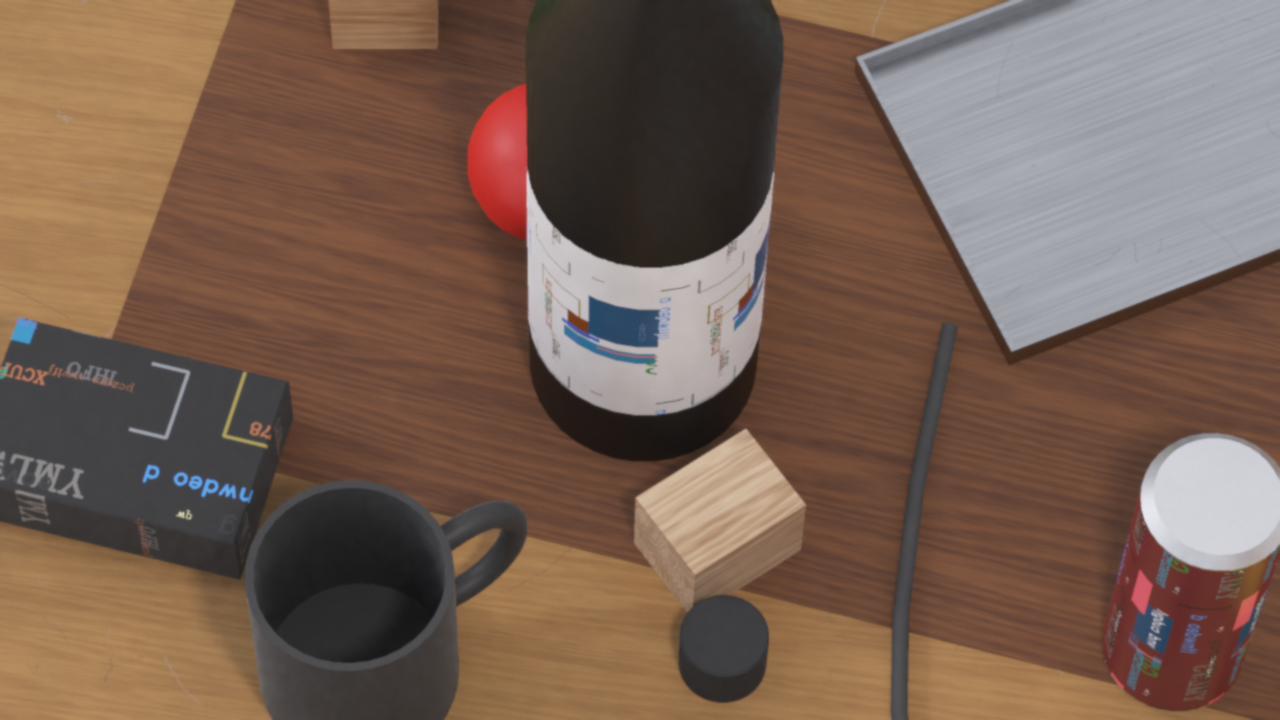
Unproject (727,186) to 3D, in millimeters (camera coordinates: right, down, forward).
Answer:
(30, -60, 1541)

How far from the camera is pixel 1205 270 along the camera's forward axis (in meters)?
1.753

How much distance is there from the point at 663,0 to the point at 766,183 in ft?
0.409

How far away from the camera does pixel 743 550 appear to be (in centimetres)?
166.0

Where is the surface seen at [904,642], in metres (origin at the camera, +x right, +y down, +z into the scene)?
(0.099, 0.105, 1.675)

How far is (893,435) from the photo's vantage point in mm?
1721

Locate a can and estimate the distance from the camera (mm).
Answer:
(1194, 572), 1559 mm

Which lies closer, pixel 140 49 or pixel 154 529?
pixel 154 529

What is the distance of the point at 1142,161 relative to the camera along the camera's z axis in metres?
1.775

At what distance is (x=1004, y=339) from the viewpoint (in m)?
1.728

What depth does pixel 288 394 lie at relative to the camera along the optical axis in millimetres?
1697

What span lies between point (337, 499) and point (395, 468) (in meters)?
0.094

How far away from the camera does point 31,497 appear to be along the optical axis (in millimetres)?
1669

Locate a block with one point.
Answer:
[719, 521]

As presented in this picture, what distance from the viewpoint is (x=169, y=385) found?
66.51 inches

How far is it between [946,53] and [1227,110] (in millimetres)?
114

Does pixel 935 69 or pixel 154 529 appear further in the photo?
pixel 935 69

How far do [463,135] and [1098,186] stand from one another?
251mm
